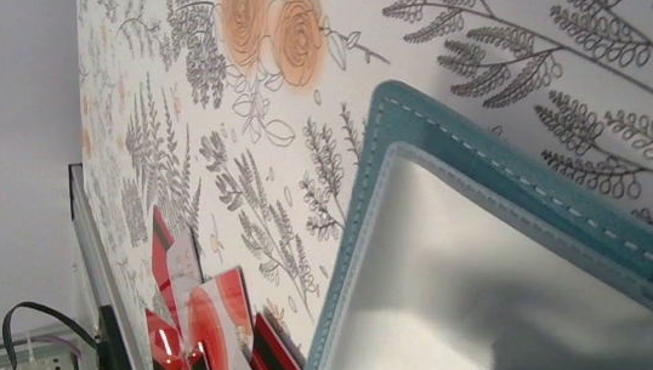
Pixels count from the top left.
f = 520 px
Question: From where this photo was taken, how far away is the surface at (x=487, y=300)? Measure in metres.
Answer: 0.095 metres

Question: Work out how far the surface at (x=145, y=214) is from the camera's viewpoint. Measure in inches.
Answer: 13.8 inches

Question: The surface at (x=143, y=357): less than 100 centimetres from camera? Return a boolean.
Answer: true

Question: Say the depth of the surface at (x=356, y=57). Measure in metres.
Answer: 0.132 metres

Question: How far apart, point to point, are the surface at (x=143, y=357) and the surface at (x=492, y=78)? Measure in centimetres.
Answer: 39.8 centimetres

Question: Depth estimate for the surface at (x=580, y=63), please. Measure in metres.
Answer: 0.080 metres

